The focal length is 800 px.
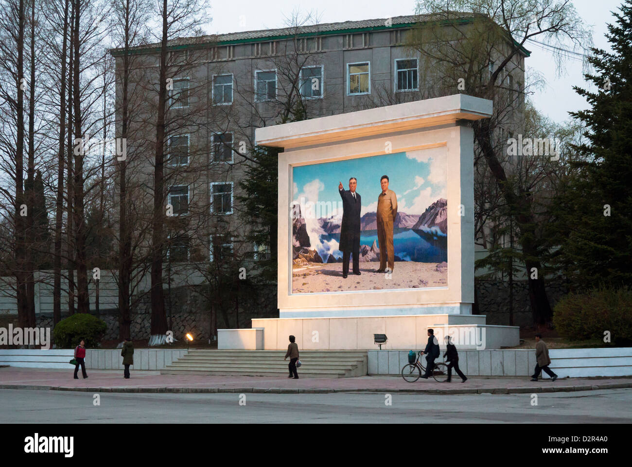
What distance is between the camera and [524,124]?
5325 cm

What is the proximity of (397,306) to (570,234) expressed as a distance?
26.7 feet

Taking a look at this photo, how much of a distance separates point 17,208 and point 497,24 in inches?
1003

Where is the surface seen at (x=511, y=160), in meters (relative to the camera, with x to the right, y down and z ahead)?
(12.20, -4.54, 49.78)

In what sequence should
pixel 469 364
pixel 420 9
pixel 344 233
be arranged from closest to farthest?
1. pixel 469 364
2. pixel 344 233
3. pixel 420 9

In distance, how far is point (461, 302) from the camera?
99.5 feet

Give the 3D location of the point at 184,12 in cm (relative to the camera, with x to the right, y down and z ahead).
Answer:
(-694, -1162, 4188)

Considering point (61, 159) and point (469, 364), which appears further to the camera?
point (61, 159)

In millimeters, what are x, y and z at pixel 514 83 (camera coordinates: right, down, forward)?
(12813, -9731, 51500)

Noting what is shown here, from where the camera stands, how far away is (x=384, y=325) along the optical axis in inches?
1223

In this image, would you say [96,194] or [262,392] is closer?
[262,392]

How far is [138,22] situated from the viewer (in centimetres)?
4141

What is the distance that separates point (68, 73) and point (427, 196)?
2041cm

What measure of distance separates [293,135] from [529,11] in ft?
42.5

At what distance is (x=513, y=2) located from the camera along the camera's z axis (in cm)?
3794

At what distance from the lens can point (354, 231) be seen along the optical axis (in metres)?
33.9

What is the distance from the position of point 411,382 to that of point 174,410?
34.6 feet

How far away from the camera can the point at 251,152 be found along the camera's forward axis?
4900cm

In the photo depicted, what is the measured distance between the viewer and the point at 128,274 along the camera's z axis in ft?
131

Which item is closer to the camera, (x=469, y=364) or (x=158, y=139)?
(x=469, y=364)

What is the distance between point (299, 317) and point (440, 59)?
14396 millimetres

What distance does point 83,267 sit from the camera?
39.7 m

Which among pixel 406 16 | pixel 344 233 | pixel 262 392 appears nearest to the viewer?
pixel 262 392
